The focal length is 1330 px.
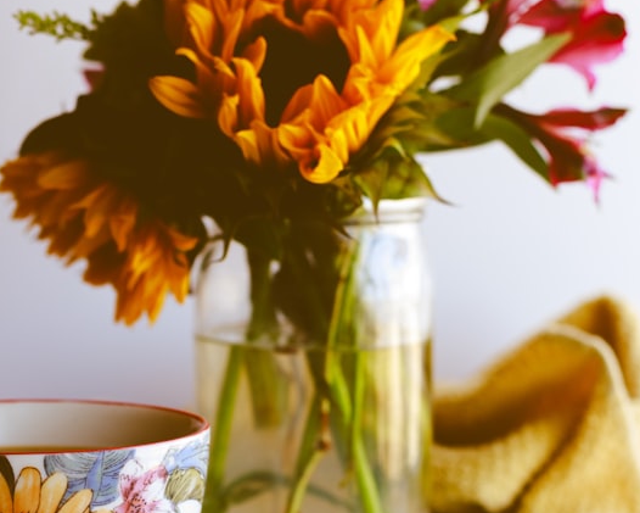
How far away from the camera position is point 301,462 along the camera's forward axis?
0.61 m

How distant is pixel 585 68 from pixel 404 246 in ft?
0.37

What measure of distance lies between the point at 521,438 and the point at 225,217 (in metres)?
0.26

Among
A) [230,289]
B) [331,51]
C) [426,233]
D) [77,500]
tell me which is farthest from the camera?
[426,233]

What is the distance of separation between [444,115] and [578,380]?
233 millimetres

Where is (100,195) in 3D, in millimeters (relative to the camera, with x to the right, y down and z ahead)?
(-88, -24, 537)

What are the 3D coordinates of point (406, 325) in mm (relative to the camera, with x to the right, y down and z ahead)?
(40, 32, 620)

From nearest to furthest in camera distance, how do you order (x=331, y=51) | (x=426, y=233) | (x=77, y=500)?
(x=77, y=500), (x=331, y=51), (x=426, y=233)

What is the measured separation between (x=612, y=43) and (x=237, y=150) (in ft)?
0.57

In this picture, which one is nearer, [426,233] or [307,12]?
[307,12]

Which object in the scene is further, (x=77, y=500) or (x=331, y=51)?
(x=331, y=51)

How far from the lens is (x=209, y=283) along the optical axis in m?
0.63

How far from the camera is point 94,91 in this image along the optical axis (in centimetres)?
57

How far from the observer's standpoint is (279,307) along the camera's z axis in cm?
61

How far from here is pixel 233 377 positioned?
2.02 feet

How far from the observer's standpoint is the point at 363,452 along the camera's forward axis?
0.61m

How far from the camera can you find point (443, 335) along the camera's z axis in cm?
93

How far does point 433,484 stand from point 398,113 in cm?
28

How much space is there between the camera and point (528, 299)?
93 centimetres

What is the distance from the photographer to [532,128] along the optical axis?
0.59 meters

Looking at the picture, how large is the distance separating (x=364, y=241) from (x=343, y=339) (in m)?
0.05

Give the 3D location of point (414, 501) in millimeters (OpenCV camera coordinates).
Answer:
(45, 117, 632)

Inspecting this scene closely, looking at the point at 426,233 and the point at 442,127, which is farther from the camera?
the point at 426,233
